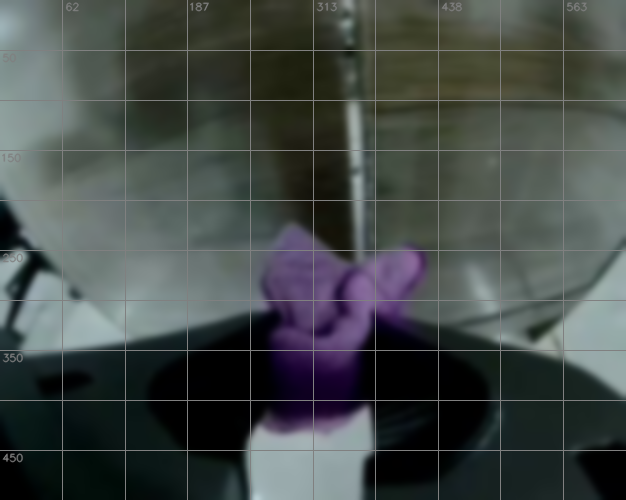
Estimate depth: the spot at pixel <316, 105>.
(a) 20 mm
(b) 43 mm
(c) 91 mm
c
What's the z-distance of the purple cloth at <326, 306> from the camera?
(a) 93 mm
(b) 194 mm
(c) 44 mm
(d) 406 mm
a
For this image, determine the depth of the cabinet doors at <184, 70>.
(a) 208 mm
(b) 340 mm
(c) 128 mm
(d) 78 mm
d
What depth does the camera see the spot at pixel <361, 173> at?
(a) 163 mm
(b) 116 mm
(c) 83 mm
b
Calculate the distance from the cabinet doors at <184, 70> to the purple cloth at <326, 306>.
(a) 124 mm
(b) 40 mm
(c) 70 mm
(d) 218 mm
a
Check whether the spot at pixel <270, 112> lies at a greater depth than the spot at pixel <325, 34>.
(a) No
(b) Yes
b
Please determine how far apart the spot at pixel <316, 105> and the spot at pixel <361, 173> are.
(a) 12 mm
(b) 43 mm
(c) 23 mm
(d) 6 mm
b
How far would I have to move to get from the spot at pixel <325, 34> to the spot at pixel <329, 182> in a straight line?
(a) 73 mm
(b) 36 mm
a
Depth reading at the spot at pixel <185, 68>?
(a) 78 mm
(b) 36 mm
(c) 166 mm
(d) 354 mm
a
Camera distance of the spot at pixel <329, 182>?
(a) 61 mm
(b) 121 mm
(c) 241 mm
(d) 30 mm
b
